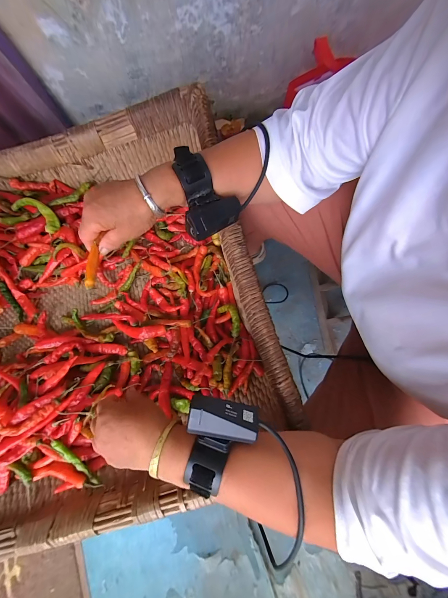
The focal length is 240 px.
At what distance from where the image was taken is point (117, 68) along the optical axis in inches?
21.62

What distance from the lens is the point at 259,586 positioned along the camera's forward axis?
612mm

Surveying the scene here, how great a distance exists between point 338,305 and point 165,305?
55.9 cm

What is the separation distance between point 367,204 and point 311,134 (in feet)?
0.329

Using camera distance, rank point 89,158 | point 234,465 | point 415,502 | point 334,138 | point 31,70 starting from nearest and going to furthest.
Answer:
point 415,502, point 234,465, point 334,138, point 89,158, point 31,70

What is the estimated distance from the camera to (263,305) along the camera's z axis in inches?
12.70

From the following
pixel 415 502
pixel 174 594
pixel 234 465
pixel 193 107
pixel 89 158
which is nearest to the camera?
pixel 415 502

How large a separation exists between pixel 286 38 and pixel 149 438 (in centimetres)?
86.5

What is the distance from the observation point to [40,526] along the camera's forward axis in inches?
12.33

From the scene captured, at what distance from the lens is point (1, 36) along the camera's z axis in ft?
1.452

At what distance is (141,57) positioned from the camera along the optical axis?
0.542m

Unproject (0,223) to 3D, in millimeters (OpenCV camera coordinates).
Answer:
(-395, -133, 424)

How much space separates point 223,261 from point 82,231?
0.739 feet

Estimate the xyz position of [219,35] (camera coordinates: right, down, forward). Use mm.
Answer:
(-11, -595, 541)

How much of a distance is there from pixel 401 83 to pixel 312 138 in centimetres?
8.7

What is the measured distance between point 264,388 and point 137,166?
1.475ft

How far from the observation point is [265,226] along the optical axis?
0.427 meters

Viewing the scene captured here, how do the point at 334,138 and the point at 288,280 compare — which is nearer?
the point at 334,138

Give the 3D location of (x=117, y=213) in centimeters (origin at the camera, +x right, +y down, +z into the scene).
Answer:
(-11.6, -9.3, 26.0)

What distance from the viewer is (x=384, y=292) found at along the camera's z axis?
0.853 feet

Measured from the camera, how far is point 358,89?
0.730 ft

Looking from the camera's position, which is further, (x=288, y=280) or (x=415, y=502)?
(x=288, y=280)

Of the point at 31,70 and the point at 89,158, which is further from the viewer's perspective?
the point at 31,70
